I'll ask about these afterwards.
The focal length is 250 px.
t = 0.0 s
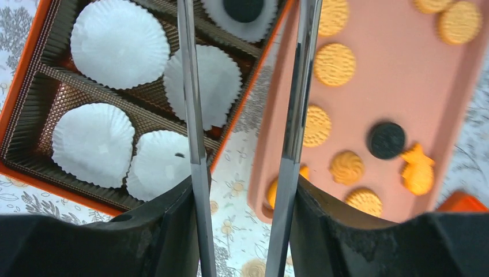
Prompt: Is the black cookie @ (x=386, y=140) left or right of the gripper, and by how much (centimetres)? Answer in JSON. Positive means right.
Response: {"right_cm": 16.9}

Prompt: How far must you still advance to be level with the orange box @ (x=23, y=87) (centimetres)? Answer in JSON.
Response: {"value_cm": 10.6}

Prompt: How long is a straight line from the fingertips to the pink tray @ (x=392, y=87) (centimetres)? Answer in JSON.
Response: {"value_cm": 24.9}

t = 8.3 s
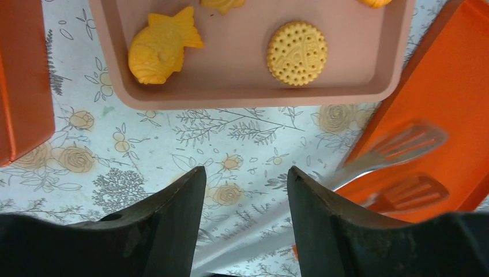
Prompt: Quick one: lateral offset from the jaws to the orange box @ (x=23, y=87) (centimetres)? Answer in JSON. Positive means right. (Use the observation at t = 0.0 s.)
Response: {"right_cm": -21.0}

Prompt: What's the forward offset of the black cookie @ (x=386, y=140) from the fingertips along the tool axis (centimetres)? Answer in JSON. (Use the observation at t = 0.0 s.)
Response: {"value_cm": 11.1}

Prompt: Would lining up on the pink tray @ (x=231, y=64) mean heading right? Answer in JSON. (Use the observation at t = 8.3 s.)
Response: {"value": false}

